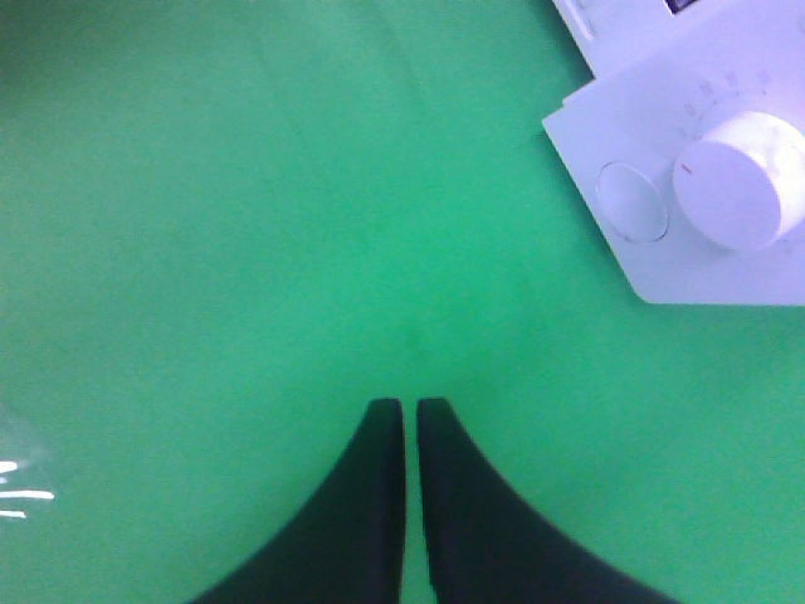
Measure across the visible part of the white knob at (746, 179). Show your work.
Actual size ~ 3.5 cm
Opposite edges: (713, 130), (783, 234)
Size in pixels = sqrt((783 - 713)**2 + (234 - 130)**2) = 125 px
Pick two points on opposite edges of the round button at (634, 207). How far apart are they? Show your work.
Actual size ~ 3.3 cm
Opposite edges: (600, 173), (663, 236)
Size in pixels = sqrt((663 - 600)**2 + (236 - 173)**2) = 89 px
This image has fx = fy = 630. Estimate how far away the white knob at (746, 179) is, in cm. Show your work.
Distance from the camera = focal length * actual size / size in pixels = 630 * 3.5 / 125 = 17.6 cm
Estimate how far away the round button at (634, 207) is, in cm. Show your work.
Distance from the camera = focal length * actual size / size in pixels = 630 * 3.3 / 89 = 23.4 cm
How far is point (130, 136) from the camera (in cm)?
22.8
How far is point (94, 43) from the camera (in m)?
0.226
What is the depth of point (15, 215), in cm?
21.6
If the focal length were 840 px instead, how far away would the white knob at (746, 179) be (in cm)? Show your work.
Distance from the camera = focal length * actual size / size in pixels = 840 * 3.5 / 125 = 23.5 cm
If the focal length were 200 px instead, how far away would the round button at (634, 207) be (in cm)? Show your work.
Distance from the camera = focal length * actual size / size in pixels = 200 * 3.3 / 89 = 7.4 cm
